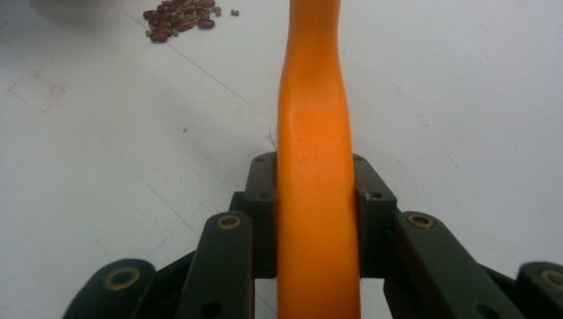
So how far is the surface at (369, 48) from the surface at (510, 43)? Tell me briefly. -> Looks like 11.9 cm.
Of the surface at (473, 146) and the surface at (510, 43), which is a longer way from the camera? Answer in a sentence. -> The surface at (510, 43), it's more distant.
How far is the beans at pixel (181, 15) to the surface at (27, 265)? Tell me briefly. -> ~22.0 cm
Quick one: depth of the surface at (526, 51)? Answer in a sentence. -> The camera is 23.8 cm from the surface at (526, 51).
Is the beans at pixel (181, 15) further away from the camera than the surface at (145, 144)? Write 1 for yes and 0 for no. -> 1
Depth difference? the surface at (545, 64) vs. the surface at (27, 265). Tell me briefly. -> Close to 5.5 cm.
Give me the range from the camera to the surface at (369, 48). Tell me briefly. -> Maybe 24.1 cm.
